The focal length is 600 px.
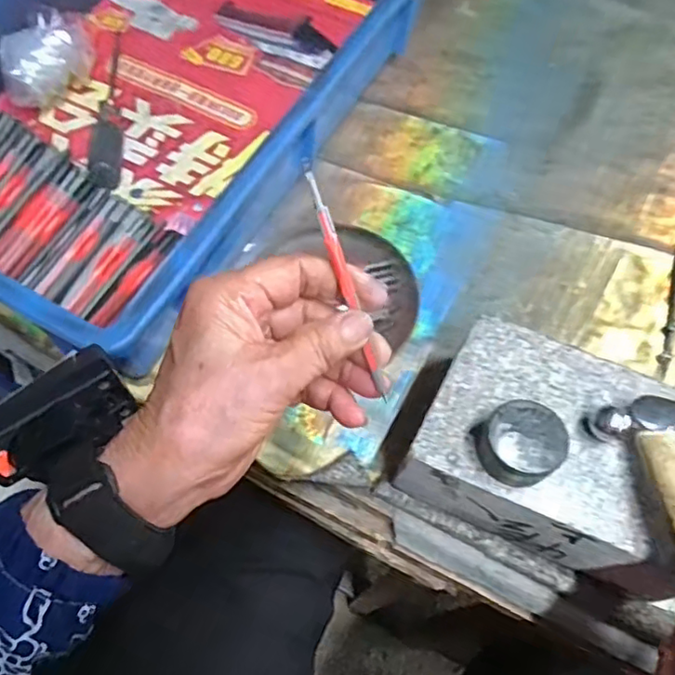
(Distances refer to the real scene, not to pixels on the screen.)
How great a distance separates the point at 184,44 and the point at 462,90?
0.23 m

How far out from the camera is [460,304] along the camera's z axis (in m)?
0.41

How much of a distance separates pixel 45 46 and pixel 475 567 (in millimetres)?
470

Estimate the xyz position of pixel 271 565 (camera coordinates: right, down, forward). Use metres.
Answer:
(-0.044, 0.151, 0.378)

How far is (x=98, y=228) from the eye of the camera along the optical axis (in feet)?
1.35

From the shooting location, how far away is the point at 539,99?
1.699 feet

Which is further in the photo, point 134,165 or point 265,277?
point 134,165

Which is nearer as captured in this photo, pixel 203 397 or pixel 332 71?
pixel 203 397

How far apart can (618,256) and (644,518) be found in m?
0.21

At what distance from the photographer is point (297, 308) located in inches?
10.76

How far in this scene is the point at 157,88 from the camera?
19.74 inches

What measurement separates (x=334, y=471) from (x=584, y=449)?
0.428ft

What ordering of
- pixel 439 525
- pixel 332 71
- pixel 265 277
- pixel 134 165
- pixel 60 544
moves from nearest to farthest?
1. pixel 60 544
2. pixel 265 277
3. pixel 439 525
4. pixel 332 71
5. pixel 134 165

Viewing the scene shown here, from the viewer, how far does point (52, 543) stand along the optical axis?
0.684ft

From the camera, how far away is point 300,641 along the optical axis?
38.0cm

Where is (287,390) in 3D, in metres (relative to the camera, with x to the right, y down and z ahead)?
(-0.020, 0.022, 0.234)

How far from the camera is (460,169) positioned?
0.48 metres

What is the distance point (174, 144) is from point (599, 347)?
34.0cm

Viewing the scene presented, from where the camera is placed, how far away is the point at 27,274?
39.1 cm

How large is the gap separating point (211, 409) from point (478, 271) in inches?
10.48

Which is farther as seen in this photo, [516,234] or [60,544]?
[516,234]

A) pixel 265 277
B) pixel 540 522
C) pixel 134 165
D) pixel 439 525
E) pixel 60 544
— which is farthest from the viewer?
pixel 134 165

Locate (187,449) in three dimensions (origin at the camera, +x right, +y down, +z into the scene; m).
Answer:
(-0.056, 0.042, 0.214)
